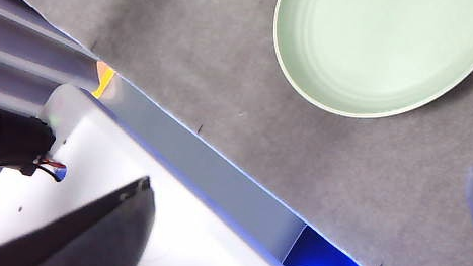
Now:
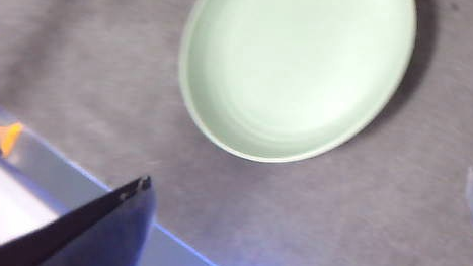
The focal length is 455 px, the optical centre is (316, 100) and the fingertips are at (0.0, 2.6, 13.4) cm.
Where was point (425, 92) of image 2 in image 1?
out of view
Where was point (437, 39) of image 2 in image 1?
out of view
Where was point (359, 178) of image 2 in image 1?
[442, 140]
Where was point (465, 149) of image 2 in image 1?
out of view
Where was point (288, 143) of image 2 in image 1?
[369, 102]
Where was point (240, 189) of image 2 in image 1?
[323, 143]
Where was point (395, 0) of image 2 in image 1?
out of view
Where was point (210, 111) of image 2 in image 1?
[297, 69]
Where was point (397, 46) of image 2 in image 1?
out of view
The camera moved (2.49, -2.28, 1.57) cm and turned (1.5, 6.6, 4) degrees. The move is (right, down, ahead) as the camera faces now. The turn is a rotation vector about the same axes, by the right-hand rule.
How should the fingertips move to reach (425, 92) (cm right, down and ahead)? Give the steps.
In image 1: out of view, so can't triangulate
Depth ~ 32.7 cm
Right of the camera = (x - centre x) * depth / focal length = (425 - 316) * 32.7 / 455 = 7.8 cm
Down from the camera = (y - centre y) * depth / focal length = (92 - 100) * 32.7 / 455 = -0.6 cm
From the fingertips = (right, down, depth) - fingertips = (7.8, -0.6, 32.7) - (0.0, 2.6, 13.4) = (7.8, -3.2, 19.3) cm
Would closing now pinch that exact spot? no
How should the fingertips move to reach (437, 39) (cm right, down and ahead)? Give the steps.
In image 1: out of view, so can't triangulate
Depth ~ 33.3 cm
Right of the camera = (x - centre x) * depth / focal length = (437 - 316) * 33.3 / 455 = 8.9 cm
Down from the camera = (y - centre y) * depth / focal length = (39 - 100) * 33.3 / 455 = -4.5 cm
From the fingertips = (right, down, depth) - fingertips = (8.9, -4.5, 33.3) - (0.0, 2.6, 13.4) = (8.9, -7.1, 19.9) cm
Would closing now pinch that exact spot? no
